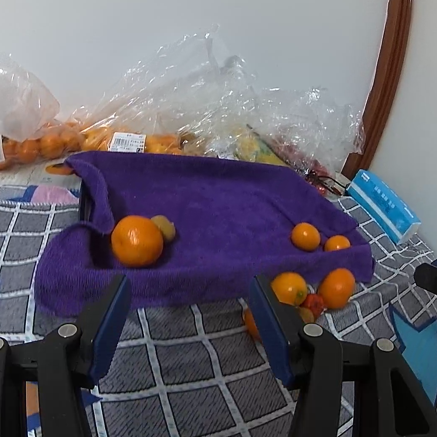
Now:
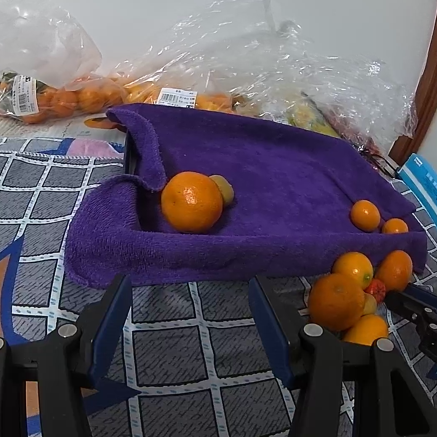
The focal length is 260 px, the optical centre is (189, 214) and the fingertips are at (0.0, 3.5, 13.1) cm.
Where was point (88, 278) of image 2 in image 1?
[54, 308]
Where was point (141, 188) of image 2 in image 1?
[93, 232]
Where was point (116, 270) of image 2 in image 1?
[77, 301]
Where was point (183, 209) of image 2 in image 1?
[128, 248]
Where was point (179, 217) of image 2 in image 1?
[125, 256]
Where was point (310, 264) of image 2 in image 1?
[246, 287]
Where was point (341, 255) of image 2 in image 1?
[276, 276]
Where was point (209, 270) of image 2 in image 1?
[154, 298]
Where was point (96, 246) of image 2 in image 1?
[59, 282]
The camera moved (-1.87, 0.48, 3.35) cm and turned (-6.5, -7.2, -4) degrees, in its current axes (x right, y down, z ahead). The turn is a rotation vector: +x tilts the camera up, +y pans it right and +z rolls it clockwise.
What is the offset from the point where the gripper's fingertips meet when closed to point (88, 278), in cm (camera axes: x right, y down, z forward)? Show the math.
In image 1: (54, 308)
Lens distortion: too large to triangulate
Estimated depth ≈ 13.6 cm
Right of the camera ≈ -5.7 cm
Down from the camera ≈ 3.6 cm
Offset = (right, down, depth) − fingertips = (-5.7, 3.6, 13.6) − (0.0, 3.5, 13.1) = (-5.7, 0.1, 0.5) cm
If I closed now, would that point be between the fingertips? no
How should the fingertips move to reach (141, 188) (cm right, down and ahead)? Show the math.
In image 1: (93, 232)
Lens distortion: too large to triangulate
Estimated depth ≈ 17.4 cm
Right of the camera = (x − centre x) × depth / focal length = (141 − 189) × 17.4 / 260 = -3.2 cm
Down from the camera = (y − centre y) × depth / focal length = (188 − 214) × 17.4 / 260 = -1.7 cm
Offset = (right, down, depth) − fingertips = (-3.2, -1.7, 17.4) − (0.0, 3.5, 13.1) = (-3.2, -5.2, 4.3) cm
If I closed now, would that point be between the fingertips? no
